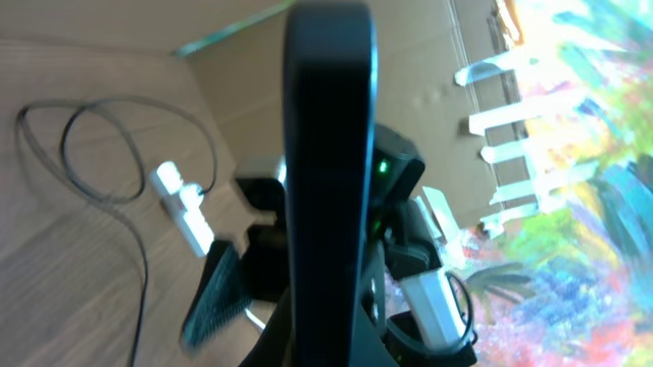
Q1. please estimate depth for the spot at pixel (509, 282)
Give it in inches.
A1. around 45.9 inches

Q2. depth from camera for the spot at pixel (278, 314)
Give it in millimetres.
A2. around 74 millimetres

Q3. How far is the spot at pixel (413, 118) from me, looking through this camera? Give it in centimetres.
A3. around 99.4 centimetres

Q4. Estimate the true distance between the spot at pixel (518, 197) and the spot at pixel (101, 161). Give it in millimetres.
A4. around 1121 millimetres

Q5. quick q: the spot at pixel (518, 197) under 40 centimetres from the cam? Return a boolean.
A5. false

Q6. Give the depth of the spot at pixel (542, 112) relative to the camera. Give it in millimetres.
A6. around 973 millimetres

